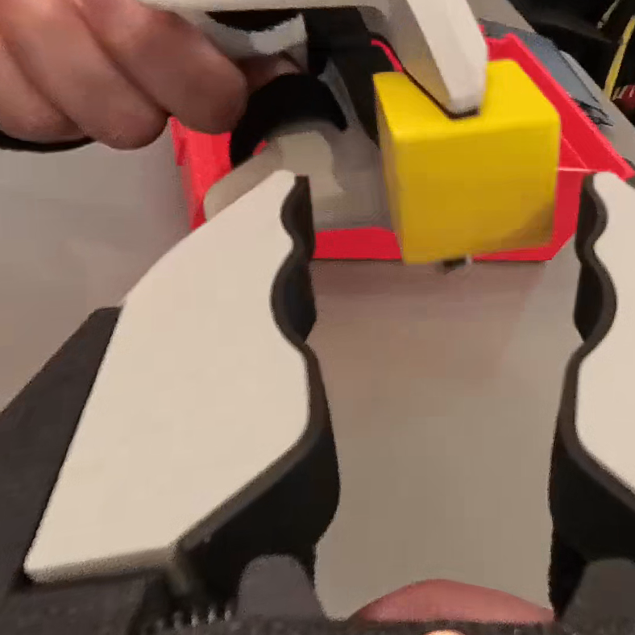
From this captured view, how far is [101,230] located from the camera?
40.8 cm

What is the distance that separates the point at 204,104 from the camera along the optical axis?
0.585ft

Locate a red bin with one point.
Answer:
[595,153]

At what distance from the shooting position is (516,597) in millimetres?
299

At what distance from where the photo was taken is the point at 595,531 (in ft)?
0.233

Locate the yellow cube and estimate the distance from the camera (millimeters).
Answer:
(469, 165), 112 millimeters

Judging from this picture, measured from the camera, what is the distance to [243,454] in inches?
3.00

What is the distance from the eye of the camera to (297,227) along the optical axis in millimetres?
114
